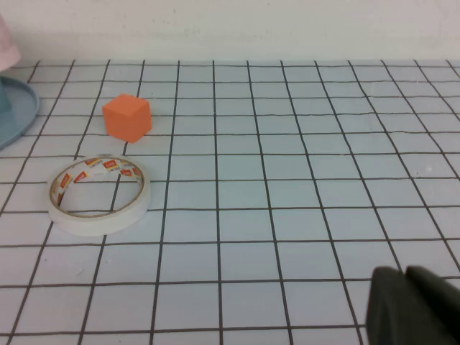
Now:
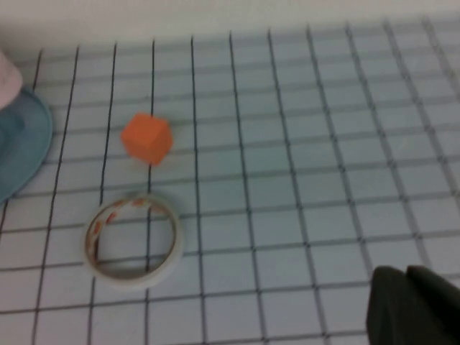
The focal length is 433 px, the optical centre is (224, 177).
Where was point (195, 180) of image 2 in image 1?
[168, 154]
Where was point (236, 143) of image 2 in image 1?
[211, 132]
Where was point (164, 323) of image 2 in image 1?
[118, 260]
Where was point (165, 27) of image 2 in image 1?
[157, 48]
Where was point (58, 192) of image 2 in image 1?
[32, 156]
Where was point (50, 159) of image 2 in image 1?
[30, 133]
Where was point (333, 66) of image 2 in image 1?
[304, 87]
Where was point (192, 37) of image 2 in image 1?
[179, 61]
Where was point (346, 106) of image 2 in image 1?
[314, 114]
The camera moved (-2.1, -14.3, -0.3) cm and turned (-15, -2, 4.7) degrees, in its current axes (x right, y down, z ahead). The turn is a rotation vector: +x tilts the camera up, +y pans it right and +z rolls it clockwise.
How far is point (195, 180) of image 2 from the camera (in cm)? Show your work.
Same point in image 1: (168, 154)
Lens distortion: small
Corrected for the turn = (168, 154) rotated by (15, 2, -4.7) degrees = (174, 41)
Parallax in y = 41 − 180 = -139 px
Pixels from centre = 41 − 177 = -136 px
Depth = (focal length × move down − pixels from centre × move ahead) / parallax = (433 × (-14.3) − (-136) × (-0.3)) / (-139) = (-6191.9 − 40.8) / (-139) = -6232.7 / (-139) = 44.8 cm
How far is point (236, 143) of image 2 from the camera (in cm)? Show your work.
Same point in image 1: (211, 132)
Lens distortion: small
Corrected for the turn = (211, 132) rotated by (15, 2, -4.7) degrees = (217, 12)
Parallax in y = 12 − 143 = -131 px
Pixels from centre = 12 − 177 = -165 px
Depth = (focal length × move down − pixels from centre × move ahead) / parallax = (433 × (-14.3) − (-165) × (-0.3)) / (-131) = (-6191.9 − 49.5) / (-131) = -6241.4 / (-131) = 47.6 cm
